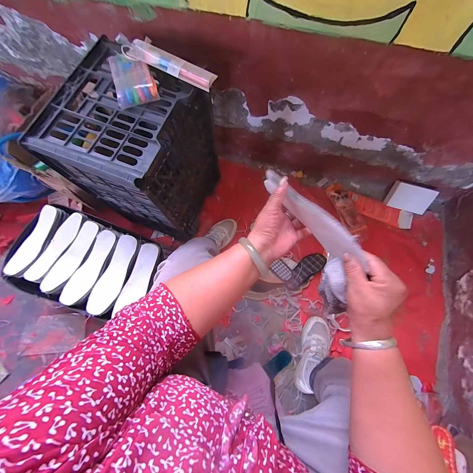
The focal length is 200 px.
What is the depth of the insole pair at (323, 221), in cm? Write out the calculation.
Edge pixels: (266, 170), (369, 272)
Real span ~ 24.0 cm
Apparent span = sqrt((369 - 266)**2 + (272 - 170)**2) = 145 px
Distance from the camera = focal length * real span / apparent span = 200 * 24.0 / 145 = 33.1 cm
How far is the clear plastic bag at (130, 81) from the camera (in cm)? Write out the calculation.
Edge pixels: (116, 54), (130, 108)
Real span ~ 12.1 cm
Apparent span = sqrt((130 - 116)**2 + (108 - 54)**2) = 56 px
Distance from the camera = focal length * real span / apparent span = 200 * 12.1 / 56 = 43.2 cm
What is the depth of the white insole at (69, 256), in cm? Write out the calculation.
Edge pixels: (97, 224), (46, 293)
Real span ~ 26.3 cm
Apparent span = sqrt((97 - 46)**2 + (293 - 224)**2) = 86 px
Distance from the camera = focal length * real span / apparent span = 200 * 26.3 / 86 = 61.2 cm
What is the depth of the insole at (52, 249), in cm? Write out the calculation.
Edge pixels: (81, 214), (30, 281)
Real span ~ 26.5 cm
Apparent span = sqrt((81 - 30)**2 + (281 - 214)**2) = 84 px
Distance from the camera = focal length * real span / apparent span = 200 * 26.5 / 84 = 63.1 cm
